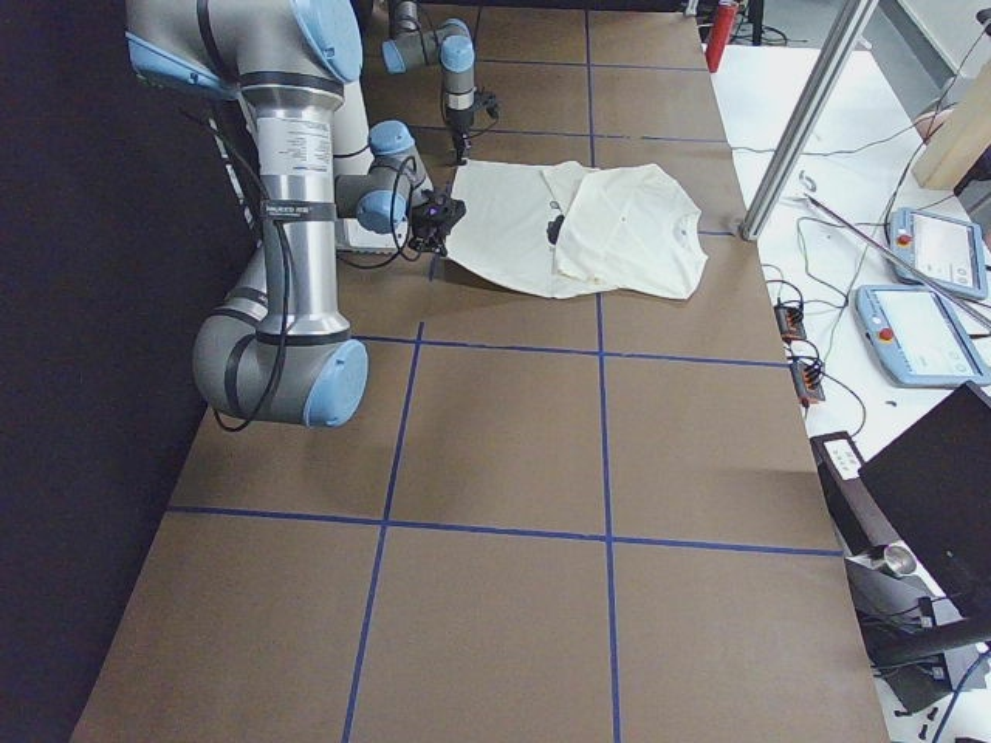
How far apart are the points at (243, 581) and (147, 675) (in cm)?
18.0
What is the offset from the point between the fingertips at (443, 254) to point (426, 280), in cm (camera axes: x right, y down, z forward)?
-4.7, 4.8, 7.6
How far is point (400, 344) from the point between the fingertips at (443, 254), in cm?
22.4
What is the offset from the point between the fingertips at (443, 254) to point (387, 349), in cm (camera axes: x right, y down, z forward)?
-11.7, 21.2, -4.0
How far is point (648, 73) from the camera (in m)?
1.894
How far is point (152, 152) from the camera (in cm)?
98.3
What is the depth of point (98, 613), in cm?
94.4
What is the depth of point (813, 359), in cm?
129.0
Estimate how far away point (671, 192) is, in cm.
154.4
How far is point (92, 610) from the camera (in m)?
0.932
